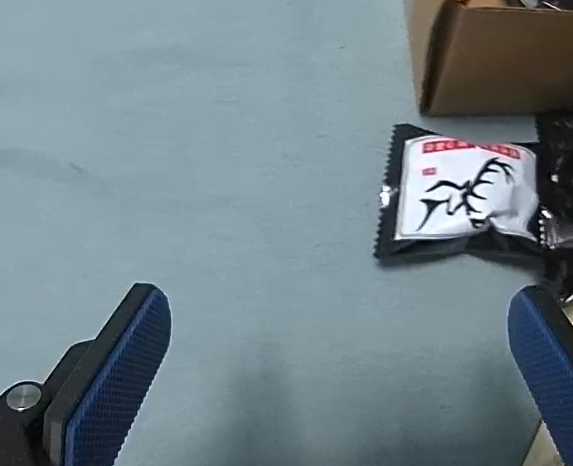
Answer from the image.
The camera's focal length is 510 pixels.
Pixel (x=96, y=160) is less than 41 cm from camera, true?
Yes.
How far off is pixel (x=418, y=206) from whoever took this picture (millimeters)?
193 mm, roughly.
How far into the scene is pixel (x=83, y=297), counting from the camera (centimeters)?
Somewhere near 21.1 cm.
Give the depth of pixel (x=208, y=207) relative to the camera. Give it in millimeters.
Depth: 216 mm.
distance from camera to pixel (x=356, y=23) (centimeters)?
Close to 23.3 cm.
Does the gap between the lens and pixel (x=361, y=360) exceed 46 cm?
No.
